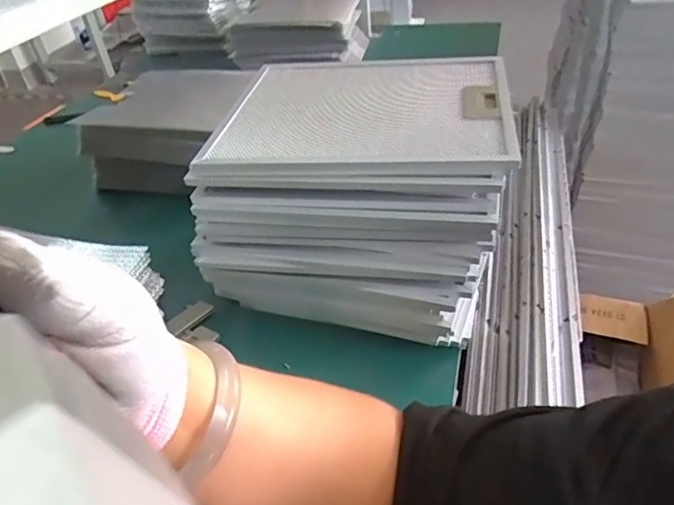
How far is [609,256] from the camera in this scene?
1549mm

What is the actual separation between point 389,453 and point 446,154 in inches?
11.85

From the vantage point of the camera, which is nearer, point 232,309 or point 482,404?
point 232,309

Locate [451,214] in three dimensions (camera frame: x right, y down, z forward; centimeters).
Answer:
(11.5, -3.8, 52.1)

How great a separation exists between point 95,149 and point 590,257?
1380 millimetres

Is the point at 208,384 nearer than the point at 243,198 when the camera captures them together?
Yes

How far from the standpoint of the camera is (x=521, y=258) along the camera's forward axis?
1049 mm

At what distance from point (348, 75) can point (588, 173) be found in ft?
3.18

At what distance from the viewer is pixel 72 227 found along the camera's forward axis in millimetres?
1104

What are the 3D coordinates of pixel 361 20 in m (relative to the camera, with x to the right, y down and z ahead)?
(0.078, -0.741, 1.656)

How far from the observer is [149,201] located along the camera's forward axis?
3.571 feet

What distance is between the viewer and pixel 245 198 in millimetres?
580

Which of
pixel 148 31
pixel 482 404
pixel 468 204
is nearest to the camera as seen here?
pixel 468 204

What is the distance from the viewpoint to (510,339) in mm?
910

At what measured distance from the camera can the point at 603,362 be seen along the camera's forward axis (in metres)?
1.15

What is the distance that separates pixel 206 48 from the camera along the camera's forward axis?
174.8 cm

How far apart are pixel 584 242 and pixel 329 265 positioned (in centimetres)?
121.7

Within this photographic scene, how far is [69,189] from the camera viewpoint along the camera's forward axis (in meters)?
1.08

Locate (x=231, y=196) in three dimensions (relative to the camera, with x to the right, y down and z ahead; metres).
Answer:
(-0.118, -0.063, 0.582)

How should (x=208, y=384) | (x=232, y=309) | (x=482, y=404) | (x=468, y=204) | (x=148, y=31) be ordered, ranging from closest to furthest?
(x=208, y=384) → (x=468, y=204) → (x=232, y=309) → (x=482, y=404) → (x=148, y=31)

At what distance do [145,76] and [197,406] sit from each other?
1.09 m

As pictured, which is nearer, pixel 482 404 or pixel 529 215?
pixel 482 404

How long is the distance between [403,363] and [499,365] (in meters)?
0.33
